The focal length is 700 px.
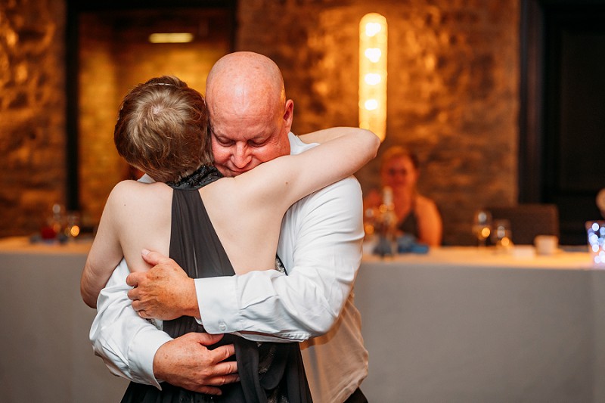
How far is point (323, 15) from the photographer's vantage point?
598 centimetres

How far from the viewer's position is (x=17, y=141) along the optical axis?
19.9 ft

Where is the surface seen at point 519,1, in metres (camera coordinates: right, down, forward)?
(1.80, -1.66, 5.80)

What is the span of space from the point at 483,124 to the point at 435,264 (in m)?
2.74

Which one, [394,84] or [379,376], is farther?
[394,84]

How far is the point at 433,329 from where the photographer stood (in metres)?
3.38

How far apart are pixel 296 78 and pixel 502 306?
3.29 meters

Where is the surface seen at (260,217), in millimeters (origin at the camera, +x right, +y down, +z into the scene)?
(-89, 34, 1483)

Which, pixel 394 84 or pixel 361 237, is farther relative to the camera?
pixel 394 84

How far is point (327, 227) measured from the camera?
5.09 feet

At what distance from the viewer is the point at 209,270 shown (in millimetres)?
1506

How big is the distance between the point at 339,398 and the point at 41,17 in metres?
5.52

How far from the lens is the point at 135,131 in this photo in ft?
4.80

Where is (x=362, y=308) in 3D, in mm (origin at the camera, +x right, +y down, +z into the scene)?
(296, 529, 3441)

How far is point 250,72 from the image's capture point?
1520 millimetres

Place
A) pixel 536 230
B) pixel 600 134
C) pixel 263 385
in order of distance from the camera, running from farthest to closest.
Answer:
1. pixel 600 134
2. pixel 536 230
3. pixel 263 385

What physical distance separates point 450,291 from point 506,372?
45 cm

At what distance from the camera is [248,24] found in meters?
6.14

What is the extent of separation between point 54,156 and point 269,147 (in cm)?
527

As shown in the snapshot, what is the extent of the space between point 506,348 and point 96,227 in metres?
3.14

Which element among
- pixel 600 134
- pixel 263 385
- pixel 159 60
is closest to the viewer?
pixel 263 385

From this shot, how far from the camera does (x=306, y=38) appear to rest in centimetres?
602

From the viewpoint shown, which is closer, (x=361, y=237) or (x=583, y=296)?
(x=361, y=237)
